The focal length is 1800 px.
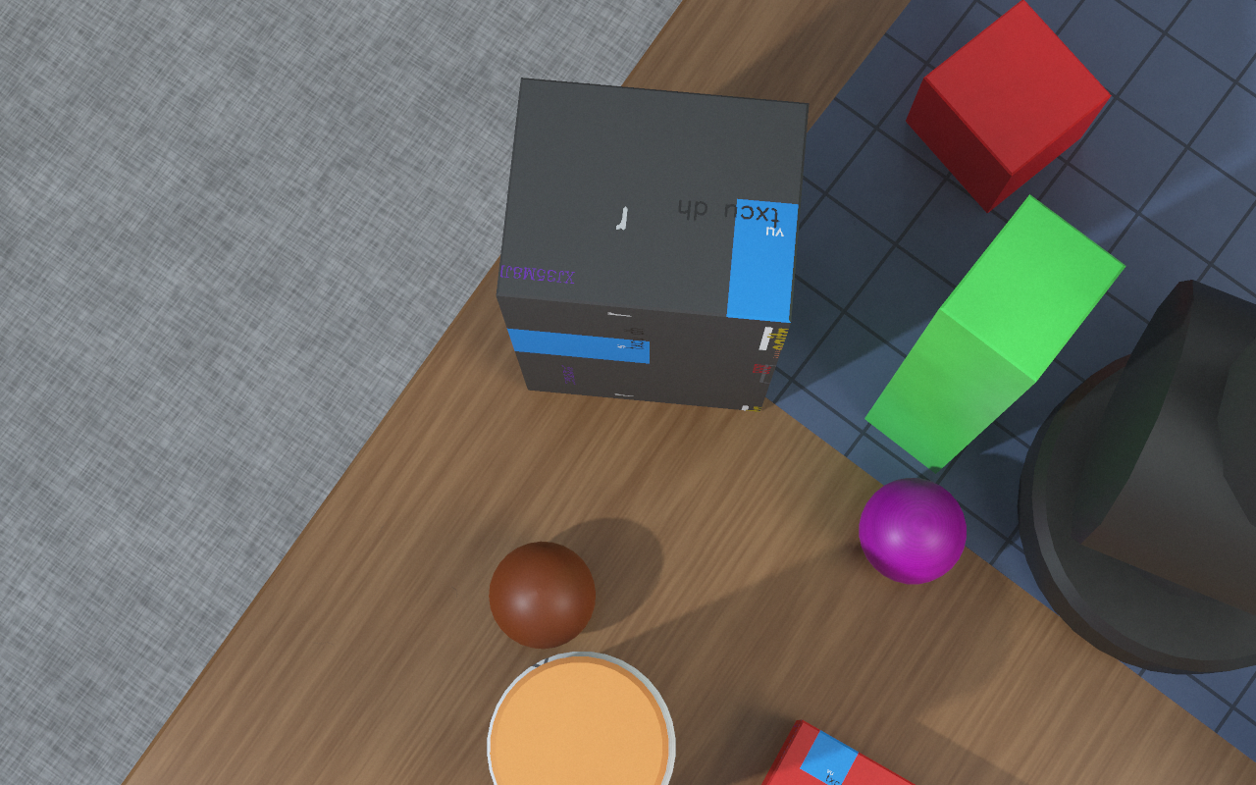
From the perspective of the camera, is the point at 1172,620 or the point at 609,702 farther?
the point at 1172,620

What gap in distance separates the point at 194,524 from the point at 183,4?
0.466 m

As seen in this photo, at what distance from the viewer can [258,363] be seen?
154.2 centimetres

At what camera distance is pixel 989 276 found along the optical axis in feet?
1.718

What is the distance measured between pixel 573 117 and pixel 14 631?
3.594 feet

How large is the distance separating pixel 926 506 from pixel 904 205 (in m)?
0.132

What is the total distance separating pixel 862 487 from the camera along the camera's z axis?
0.698 metres

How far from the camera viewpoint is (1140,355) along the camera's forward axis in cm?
60.6

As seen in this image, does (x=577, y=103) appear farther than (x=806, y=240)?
No

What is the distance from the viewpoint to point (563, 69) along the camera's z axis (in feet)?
5.214

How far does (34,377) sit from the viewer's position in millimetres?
1541

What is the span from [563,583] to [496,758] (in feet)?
0.345

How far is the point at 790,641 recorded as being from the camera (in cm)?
68.7

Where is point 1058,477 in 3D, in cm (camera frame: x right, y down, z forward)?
(15.8, 3.1, 66.3)

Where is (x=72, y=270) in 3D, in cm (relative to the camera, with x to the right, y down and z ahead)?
(-48.1, -10.6, 155.9)

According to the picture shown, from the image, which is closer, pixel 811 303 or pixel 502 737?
pixel 502 737

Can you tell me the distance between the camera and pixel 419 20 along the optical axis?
1599mm
